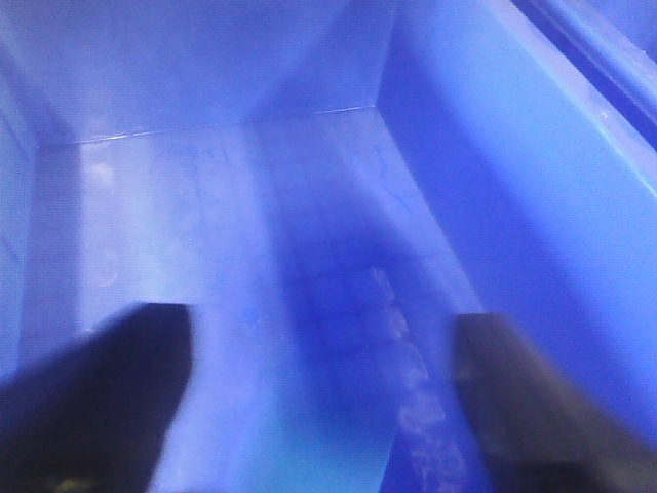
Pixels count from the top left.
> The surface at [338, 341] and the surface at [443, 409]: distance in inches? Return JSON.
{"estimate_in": 3.0}
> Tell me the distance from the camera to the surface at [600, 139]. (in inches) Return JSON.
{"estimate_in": 9.3}
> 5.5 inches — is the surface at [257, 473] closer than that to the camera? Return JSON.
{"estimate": false}
